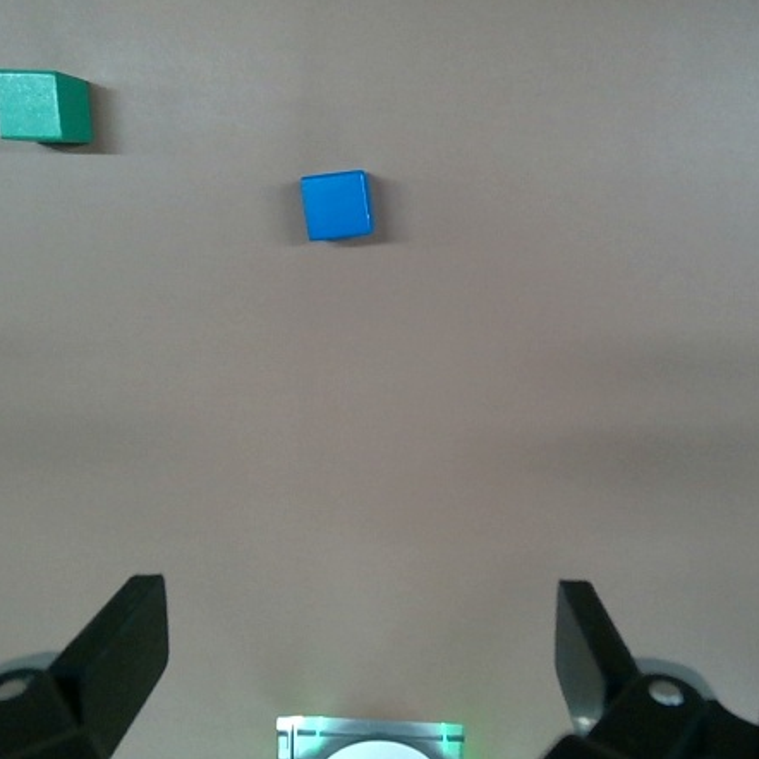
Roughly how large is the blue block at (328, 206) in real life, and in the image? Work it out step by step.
Physical size: about 5.1 cm
Edge pixels: (305, 210), (370, 201)
Size in the image = sqrt((370 - 305)^2 + (210 - 201)^2) = 66 px
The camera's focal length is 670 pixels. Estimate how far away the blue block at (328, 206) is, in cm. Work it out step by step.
Distance = focal length * physical size / size in the image = 670 * 5.1 / 66 = 51.8 cm
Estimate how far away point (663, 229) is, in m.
0.57
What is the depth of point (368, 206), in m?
0.52
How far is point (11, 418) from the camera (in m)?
0.61
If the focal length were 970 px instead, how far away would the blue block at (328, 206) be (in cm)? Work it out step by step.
Distance = focal length * physical size / size in the image = 970 * 5.1 / 66 = 75.0 cm
